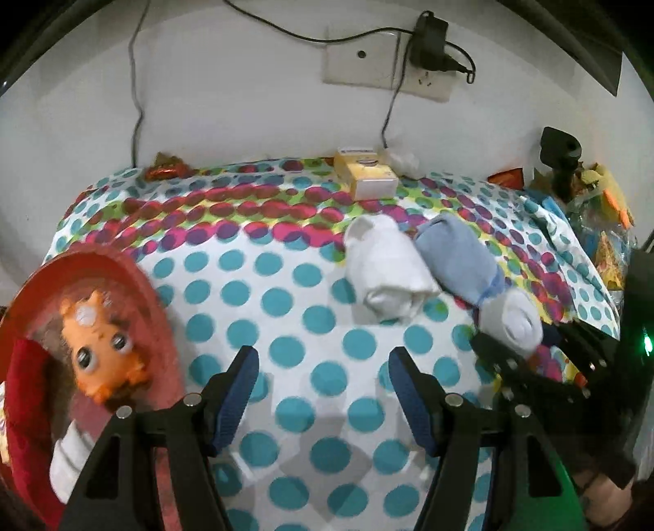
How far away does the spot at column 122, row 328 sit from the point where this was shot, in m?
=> Approximately 0.156 meters.
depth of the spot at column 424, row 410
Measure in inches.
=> Approximately 2.8 inches.
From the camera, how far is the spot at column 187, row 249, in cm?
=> Approximately 21.0 centimeters.
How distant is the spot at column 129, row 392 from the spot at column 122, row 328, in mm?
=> Approximately 56 millimeters.
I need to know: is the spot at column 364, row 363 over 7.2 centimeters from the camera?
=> Yes.
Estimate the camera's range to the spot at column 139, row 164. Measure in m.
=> Approximately 0.278 meters.
